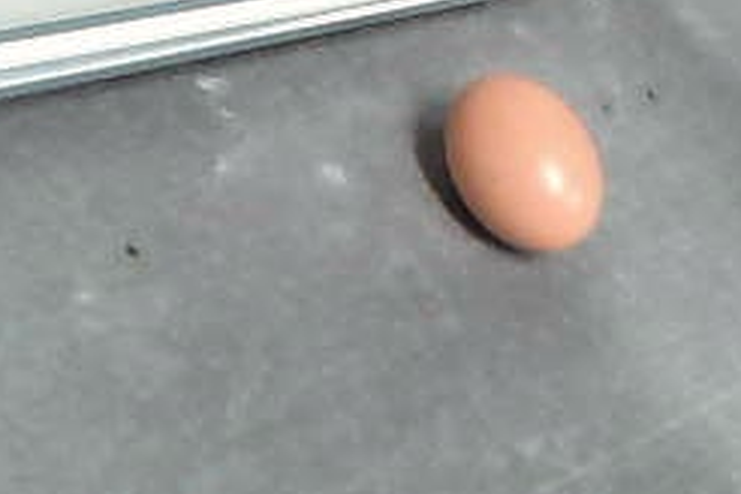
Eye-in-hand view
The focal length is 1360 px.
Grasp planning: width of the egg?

It's about 1.9 inches across.

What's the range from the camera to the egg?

About 16.1 inches.

